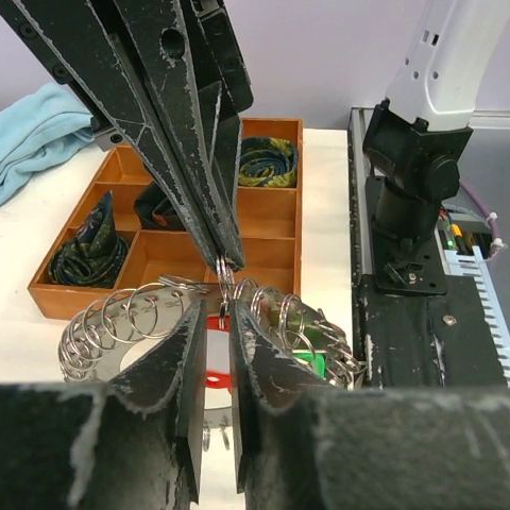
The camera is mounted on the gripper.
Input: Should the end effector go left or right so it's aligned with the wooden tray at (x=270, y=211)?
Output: right
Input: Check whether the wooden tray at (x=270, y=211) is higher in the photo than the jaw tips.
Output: yes
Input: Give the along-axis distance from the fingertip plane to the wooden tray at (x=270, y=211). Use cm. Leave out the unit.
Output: 27.3
